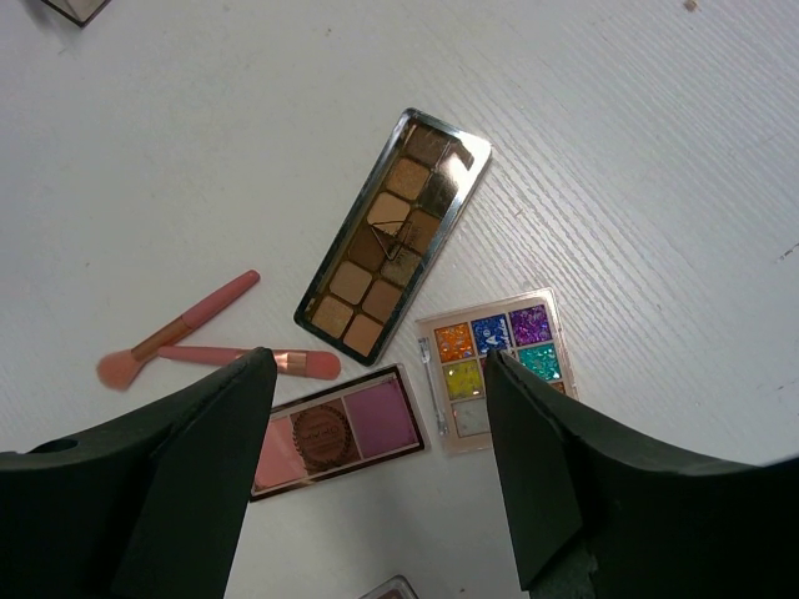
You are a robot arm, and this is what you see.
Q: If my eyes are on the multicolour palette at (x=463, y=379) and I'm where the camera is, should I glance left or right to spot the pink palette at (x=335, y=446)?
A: left
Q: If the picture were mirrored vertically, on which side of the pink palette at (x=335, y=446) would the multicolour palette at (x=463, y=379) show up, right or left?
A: right
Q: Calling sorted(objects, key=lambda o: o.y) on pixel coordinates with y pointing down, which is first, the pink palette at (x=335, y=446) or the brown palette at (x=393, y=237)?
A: the brown palette
